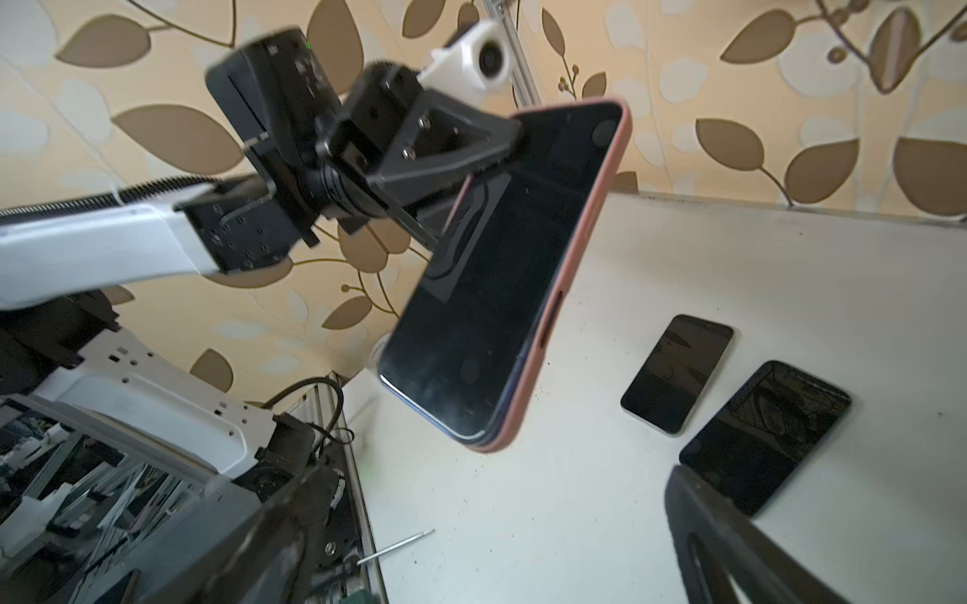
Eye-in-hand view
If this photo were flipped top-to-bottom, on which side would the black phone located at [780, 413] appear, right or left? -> Right.
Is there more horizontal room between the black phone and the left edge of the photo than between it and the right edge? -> Yes.
